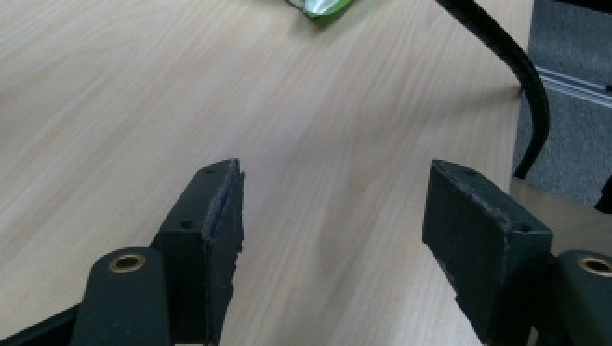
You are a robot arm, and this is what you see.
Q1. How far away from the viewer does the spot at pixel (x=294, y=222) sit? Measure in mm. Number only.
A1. 183

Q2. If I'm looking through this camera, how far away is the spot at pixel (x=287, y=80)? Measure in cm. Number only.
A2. 23.6

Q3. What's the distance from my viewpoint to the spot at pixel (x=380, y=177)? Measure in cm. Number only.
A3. 19.9

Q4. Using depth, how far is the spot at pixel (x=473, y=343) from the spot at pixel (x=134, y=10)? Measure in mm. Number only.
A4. 274

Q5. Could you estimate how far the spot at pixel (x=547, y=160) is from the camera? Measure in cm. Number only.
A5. 101.5

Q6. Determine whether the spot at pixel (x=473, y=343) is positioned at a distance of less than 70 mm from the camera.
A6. No

